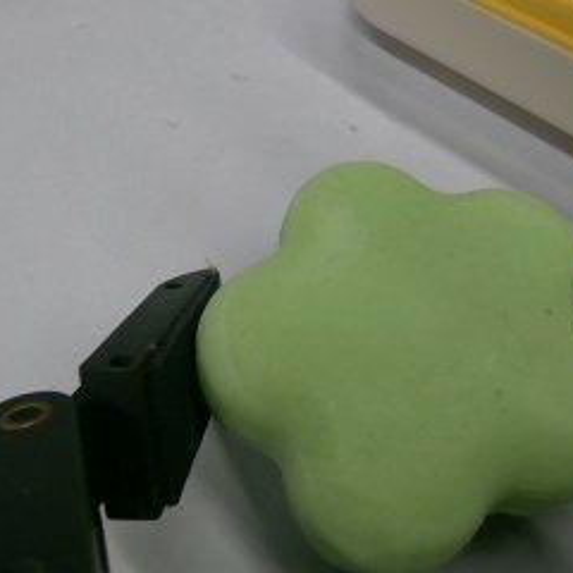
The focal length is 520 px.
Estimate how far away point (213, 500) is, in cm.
9.7
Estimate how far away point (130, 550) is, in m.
0.094
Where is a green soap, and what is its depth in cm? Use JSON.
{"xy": [407, 366], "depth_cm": 6.6}
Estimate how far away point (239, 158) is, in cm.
13.0
